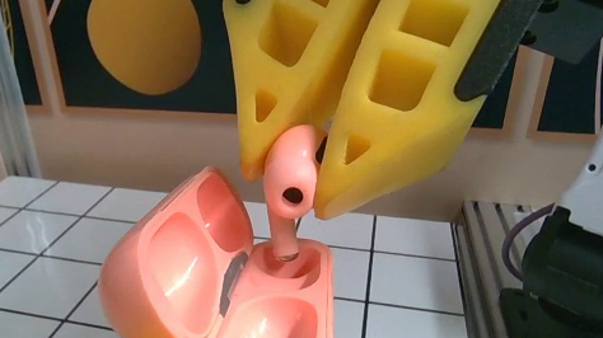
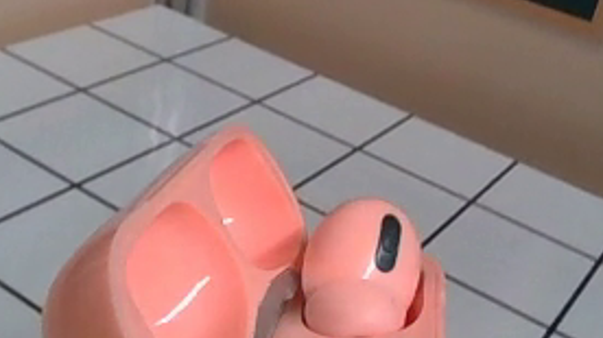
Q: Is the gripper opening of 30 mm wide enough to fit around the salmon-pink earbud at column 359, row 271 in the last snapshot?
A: Yes.
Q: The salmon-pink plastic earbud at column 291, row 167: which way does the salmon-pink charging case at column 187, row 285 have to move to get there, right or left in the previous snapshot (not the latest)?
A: Right.
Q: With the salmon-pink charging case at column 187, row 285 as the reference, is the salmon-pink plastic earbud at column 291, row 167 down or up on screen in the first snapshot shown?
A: Up.
